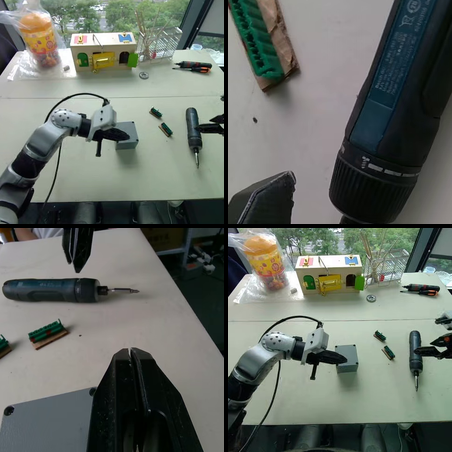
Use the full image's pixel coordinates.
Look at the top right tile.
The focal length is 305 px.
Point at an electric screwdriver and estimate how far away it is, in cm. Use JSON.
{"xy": [422, 88], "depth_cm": 11.6}
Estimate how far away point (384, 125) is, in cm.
12.0
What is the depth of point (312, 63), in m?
0.153
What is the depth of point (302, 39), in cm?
15.2
